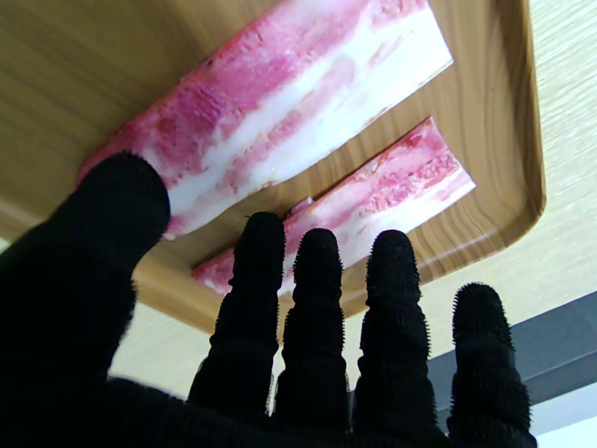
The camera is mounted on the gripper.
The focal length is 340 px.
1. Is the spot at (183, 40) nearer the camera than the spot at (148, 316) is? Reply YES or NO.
YES
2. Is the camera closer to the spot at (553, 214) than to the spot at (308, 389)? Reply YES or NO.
NO
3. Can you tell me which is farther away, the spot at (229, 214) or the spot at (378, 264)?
the spot at (229, 214)
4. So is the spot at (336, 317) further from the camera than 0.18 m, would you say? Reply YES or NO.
NO
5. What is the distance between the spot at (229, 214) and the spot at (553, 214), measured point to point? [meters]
about 0.203 m
